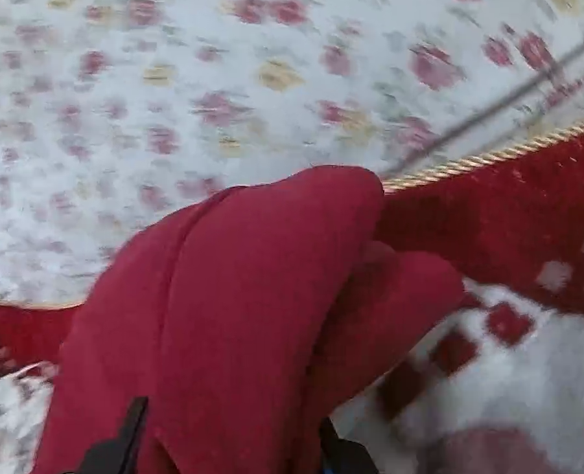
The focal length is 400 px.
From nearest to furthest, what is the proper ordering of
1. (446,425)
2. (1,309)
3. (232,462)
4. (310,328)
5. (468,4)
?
(232,462)
(310,328)
(446,425)
(468,4)
(1,309)

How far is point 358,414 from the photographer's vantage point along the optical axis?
16.7 cm

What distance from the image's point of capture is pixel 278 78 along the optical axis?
26.3cm

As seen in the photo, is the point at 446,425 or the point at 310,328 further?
the point at 446,425

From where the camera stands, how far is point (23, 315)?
530 millimetres

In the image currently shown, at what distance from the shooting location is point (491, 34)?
0.20m

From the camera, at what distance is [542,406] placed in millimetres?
123

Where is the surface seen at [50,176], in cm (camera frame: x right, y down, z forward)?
(-28.7, -8.5, 41.9)

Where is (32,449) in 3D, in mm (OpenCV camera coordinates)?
(-274, 221, 314)

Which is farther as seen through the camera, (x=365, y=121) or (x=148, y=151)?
(x=148, y=151)

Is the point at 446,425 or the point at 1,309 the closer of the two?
the point at 446,425

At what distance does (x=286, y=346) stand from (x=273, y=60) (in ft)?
0.73

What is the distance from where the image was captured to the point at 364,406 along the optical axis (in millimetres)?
169

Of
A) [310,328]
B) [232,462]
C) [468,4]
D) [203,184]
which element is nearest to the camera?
[232,462]

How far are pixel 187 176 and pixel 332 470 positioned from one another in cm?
28.7

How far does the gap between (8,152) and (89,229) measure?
0.20 metres

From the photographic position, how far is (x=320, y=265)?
0.365 feet

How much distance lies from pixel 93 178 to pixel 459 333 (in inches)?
14.47

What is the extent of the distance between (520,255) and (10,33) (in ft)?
1.67

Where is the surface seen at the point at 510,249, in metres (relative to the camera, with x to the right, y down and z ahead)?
(0.115, 0.002, 0.187)

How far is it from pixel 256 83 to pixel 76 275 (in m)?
0.36

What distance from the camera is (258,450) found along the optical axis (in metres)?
0.08

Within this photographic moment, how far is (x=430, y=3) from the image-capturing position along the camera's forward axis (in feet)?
0.67
